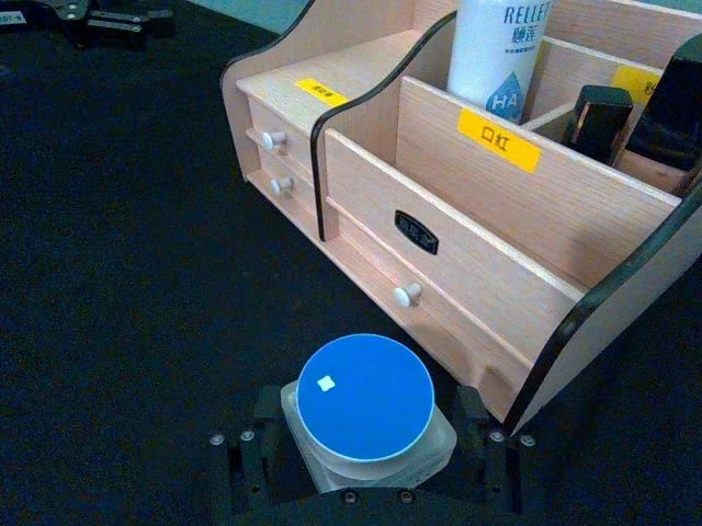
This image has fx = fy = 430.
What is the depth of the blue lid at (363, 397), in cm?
16.1
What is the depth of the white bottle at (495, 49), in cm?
22.0
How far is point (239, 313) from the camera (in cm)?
27.0
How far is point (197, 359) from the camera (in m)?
0.247
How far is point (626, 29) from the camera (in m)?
0.246
